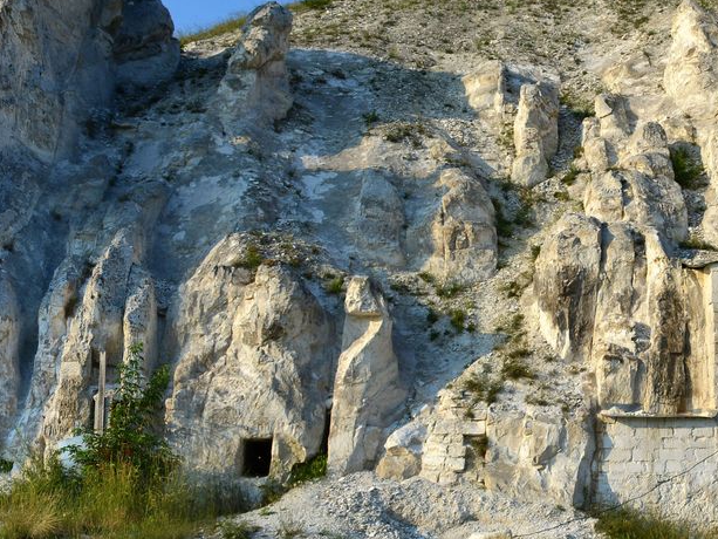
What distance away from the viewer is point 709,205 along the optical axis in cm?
2339

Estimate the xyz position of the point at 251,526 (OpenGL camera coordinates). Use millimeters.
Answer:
(-1427, -3466, -17979)

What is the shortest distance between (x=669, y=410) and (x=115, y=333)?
8.61m

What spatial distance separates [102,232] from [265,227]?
8.99 feet

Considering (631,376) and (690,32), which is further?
(690,32)

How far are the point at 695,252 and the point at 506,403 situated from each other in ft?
16.0

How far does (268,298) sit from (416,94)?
370 inches

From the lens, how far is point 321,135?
26.6 meters

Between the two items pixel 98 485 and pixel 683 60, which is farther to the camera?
pixel 683 60

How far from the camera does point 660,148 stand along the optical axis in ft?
80.3

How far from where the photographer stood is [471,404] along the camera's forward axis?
64.9 ft

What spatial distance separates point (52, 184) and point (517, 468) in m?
10.4

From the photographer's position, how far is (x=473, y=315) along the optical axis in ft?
71.4

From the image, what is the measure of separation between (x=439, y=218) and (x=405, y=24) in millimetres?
11106

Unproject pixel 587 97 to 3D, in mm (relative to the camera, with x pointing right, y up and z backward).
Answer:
(5006, 3764, -27974)

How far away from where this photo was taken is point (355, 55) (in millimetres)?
30229

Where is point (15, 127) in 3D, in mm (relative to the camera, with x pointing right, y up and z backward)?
(-6197, 2609, -24292)

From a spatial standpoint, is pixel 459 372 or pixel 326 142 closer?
pixel 459 372

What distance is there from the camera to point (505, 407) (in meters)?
19.6

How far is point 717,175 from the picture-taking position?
23716mm

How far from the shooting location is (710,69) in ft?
84.8

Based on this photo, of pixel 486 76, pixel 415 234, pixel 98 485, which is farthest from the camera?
pixel 486 76

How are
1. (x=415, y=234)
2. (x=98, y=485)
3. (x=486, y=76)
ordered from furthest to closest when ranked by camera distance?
(x=486, y=76), (x=415, y=234), (x=98, y=485)
